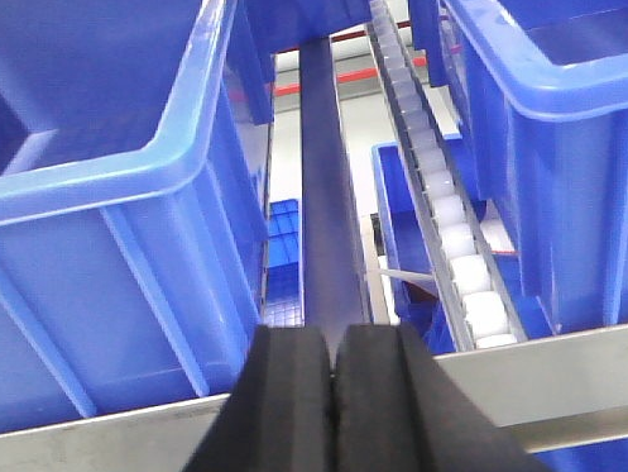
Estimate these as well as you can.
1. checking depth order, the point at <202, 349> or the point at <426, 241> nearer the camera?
the point at <202, 349>
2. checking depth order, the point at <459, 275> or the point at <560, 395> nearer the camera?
the point at <560, 395>
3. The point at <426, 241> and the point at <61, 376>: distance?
approximately 25.7 cm
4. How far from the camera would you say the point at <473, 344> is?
approximately 37.2 cm
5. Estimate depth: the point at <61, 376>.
approximately 32.5 cm
